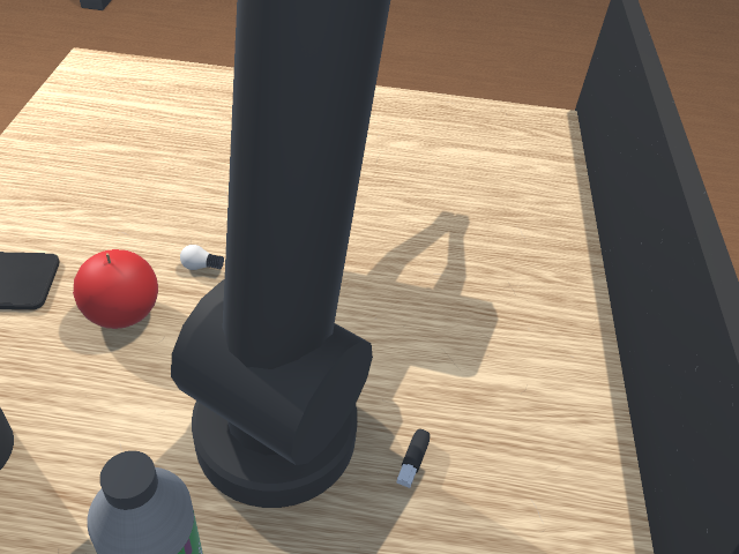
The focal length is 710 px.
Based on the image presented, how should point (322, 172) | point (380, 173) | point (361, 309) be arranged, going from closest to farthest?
1. point (322, 172)
2. point (361, 309)
3. point (380, 173)

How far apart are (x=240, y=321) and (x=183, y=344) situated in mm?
64

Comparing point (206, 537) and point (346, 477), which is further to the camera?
point (346, 477)

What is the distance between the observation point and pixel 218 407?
50.4 centimetres

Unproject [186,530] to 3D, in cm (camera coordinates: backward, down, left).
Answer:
(-43.3, 15.4, 11.1)

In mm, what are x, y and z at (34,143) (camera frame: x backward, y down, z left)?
(-851, -159, 400)

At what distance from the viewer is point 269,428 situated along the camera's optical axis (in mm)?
482

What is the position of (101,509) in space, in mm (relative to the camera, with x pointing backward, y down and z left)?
(-415, 135, 156)

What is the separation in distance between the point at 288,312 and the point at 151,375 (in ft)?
0.791

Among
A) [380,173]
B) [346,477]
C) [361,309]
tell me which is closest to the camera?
[346,477]

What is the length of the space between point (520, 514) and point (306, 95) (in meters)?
0.380

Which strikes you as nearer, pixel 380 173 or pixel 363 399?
pixel 363 399

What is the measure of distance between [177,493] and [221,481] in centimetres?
11.2

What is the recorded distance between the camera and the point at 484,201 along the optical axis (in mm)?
839

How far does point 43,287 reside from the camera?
683 mm

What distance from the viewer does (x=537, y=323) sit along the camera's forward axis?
2.330 feet

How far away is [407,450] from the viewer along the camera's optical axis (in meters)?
0.587

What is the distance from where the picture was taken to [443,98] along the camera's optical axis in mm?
991

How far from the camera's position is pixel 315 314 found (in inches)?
18.10

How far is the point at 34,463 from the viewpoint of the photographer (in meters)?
0.565

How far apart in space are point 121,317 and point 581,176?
0.571 meters

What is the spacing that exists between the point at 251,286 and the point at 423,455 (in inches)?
9.15

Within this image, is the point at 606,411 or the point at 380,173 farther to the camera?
the point at 380,173
